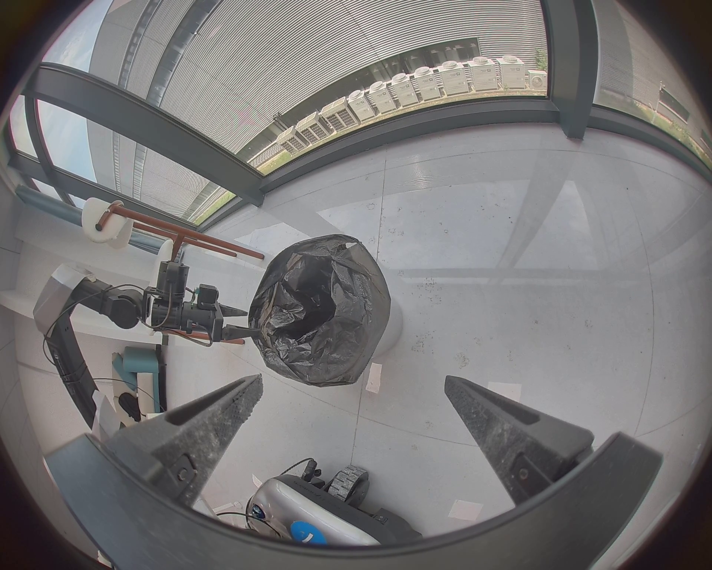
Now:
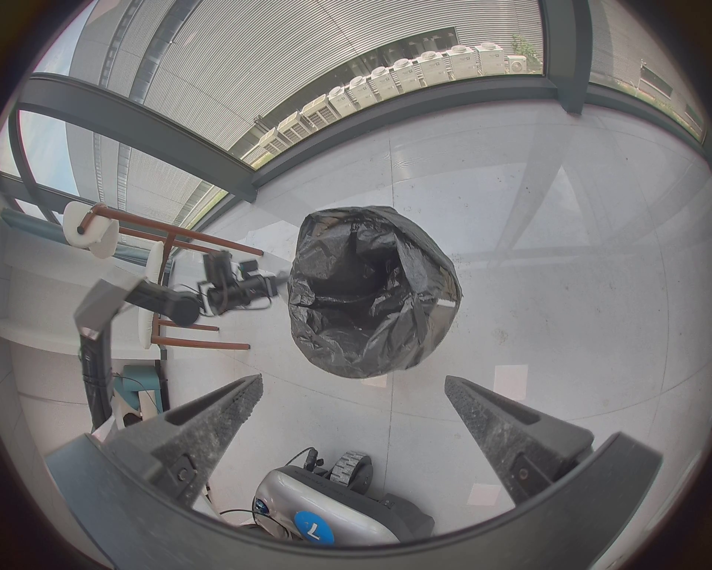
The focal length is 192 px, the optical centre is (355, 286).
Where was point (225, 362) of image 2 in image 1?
[221, 354]
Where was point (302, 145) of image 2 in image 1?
[313, 155]
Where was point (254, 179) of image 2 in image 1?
[262, 184]
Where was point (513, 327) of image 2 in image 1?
[478, 353]
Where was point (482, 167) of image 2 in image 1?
[469, 194]
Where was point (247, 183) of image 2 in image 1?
[255, 188]
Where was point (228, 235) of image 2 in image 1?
[235, 232]
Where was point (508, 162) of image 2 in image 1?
[497, 190]
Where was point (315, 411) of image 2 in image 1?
[294, 407]
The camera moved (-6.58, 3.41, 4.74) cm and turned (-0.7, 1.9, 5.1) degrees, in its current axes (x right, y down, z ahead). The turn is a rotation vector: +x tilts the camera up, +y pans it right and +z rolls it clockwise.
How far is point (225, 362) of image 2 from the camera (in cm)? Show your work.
Match in image 1: (221, 354)
Lens distortion: too large to triangulate
Depth ~ 87.3 cm
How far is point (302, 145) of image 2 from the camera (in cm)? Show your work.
Match in image 1: (313, 155)
Lens distortion: too large to triangulate
Depth ~ 72.0 cm
